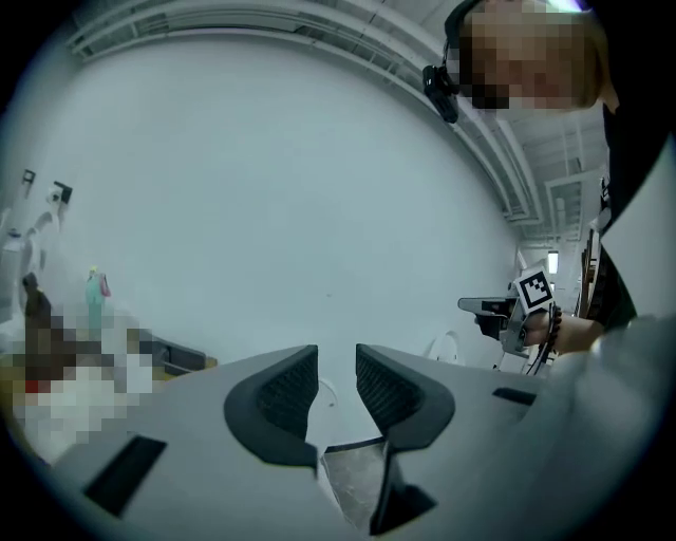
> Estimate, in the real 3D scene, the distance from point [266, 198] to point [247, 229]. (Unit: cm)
~16 centimetres
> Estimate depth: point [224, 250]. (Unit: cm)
58 centimetres from the camera.
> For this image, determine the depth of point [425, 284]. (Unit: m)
That's 0.95 metres.
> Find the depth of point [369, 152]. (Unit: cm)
The camera is 81 centimetres from point [369, 152].
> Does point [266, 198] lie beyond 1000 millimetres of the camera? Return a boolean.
False
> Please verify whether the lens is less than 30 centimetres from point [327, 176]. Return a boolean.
False
